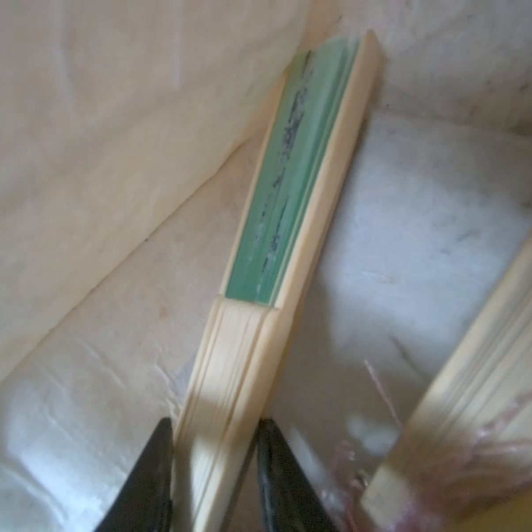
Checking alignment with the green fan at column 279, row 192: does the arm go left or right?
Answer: right
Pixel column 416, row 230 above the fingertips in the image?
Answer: yes
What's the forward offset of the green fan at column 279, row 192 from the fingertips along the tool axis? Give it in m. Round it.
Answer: 0.04
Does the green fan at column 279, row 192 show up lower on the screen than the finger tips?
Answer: no
